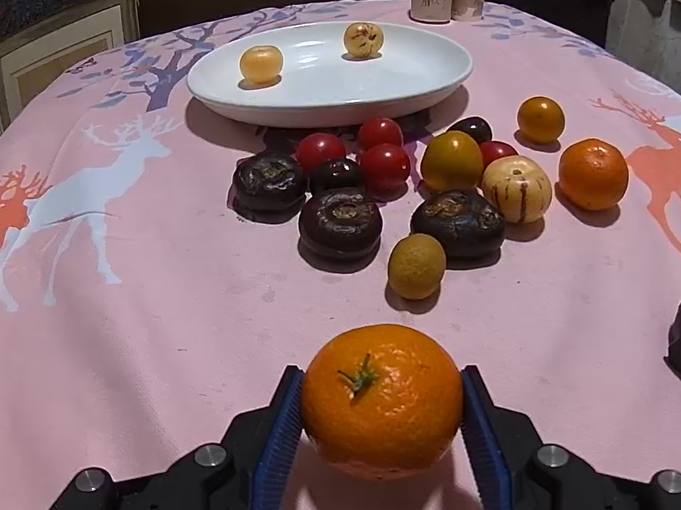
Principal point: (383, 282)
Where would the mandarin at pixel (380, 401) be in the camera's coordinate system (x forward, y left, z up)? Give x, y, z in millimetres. (97, 0, -30)
